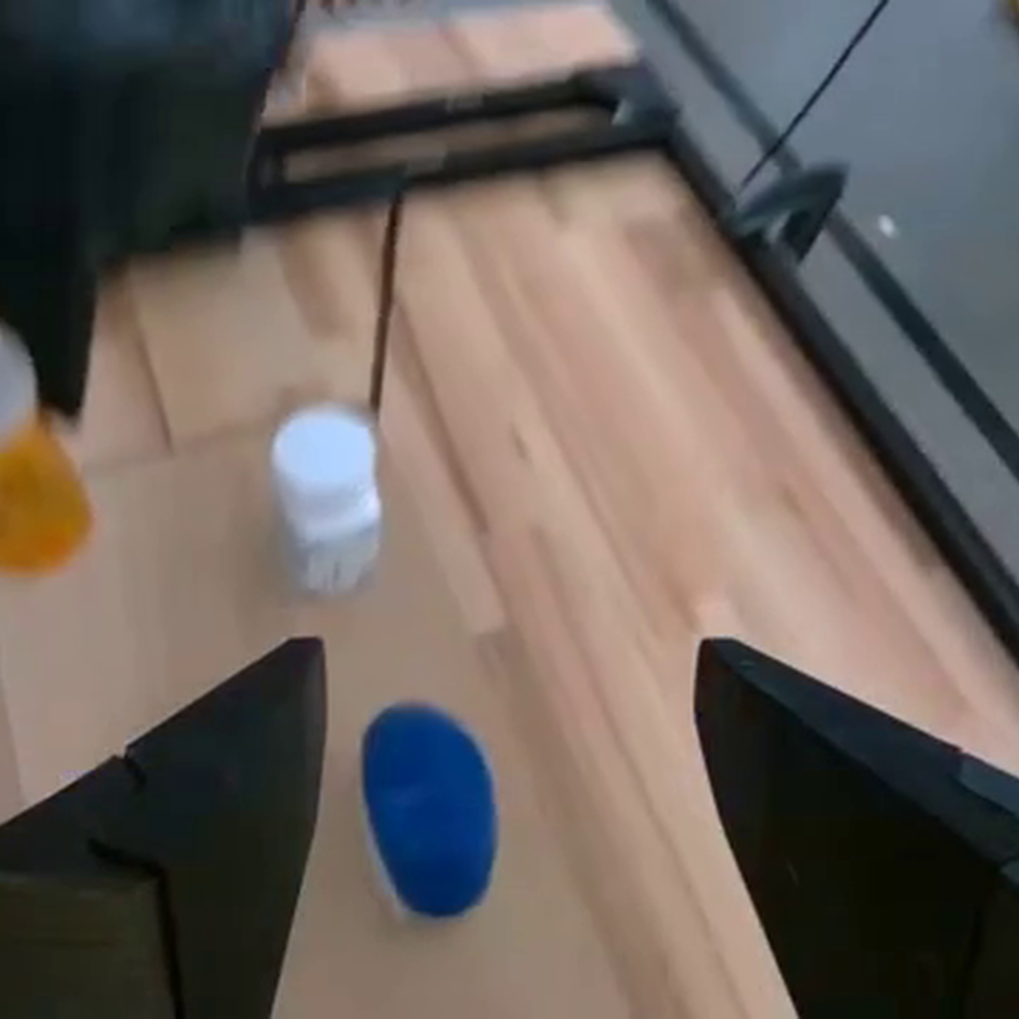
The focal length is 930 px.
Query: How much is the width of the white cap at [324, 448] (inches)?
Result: 1.5
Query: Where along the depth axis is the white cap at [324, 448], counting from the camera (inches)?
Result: 14.1
